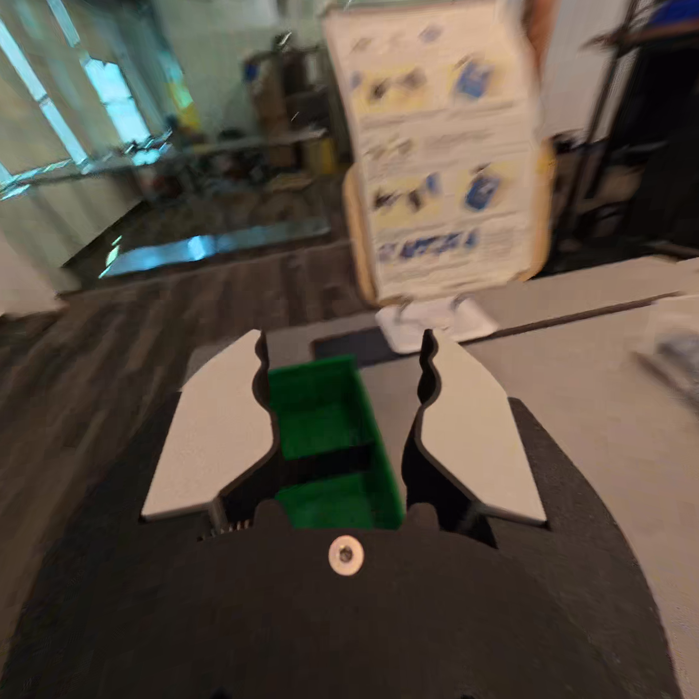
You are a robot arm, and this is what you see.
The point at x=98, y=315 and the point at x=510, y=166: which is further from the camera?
The point at x=98, y=315
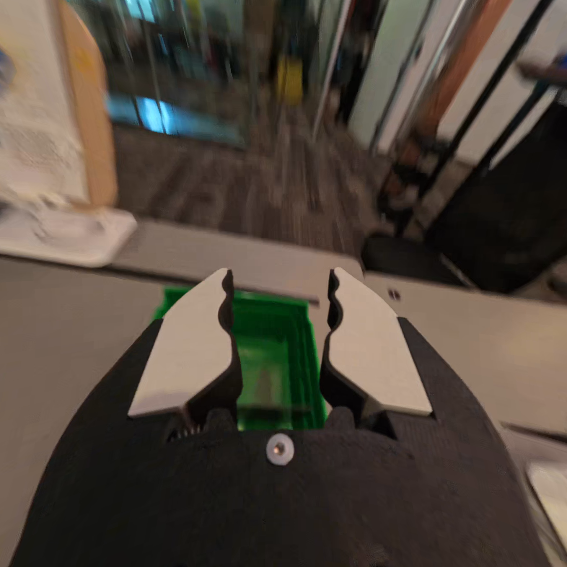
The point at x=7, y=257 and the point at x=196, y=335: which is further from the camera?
The point at x=7, y=257
